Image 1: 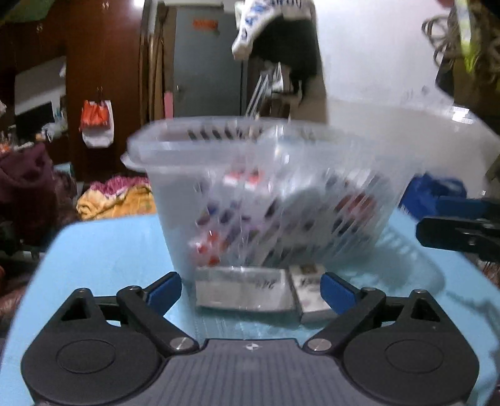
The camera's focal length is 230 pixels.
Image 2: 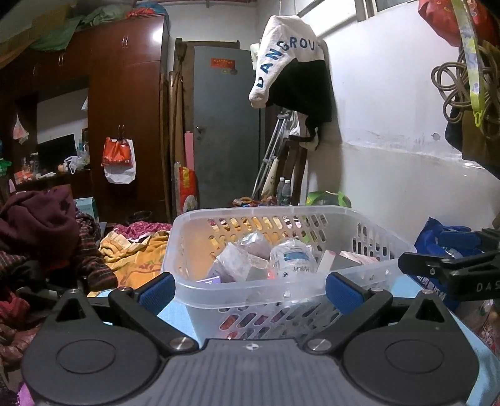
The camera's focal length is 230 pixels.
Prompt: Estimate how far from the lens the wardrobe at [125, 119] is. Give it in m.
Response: 1.854

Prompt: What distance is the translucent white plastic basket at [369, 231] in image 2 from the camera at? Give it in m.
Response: 0.323

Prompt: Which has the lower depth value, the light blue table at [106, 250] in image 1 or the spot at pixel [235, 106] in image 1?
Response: light blue table at [106, 250] in image 1

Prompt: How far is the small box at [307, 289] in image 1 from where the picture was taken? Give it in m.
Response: 0.190

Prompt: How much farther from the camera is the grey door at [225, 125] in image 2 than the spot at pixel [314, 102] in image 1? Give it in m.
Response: 1.270

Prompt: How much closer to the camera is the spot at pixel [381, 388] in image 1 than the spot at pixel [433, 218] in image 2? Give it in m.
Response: 0.605

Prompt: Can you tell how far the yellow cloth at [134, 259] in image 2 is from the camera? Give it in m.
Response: 0.910

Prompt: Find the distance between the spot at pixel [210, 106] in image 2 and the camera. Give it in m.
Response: 2.318

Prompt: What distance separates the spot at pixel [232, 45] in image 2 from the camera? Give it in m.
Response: 2.178

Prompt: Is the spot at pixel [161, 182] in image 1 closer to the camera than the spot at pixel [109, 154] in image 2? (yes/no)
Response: yes

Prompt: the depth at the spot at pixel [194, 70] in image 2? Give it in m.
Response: 2.119

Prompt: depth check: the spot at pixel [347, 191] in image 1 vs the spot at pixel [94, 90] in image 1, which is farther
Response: spot at pixel [94, 90] in image 1

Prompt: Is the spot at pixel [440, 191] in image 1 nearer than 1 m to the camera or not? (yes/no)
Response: yes

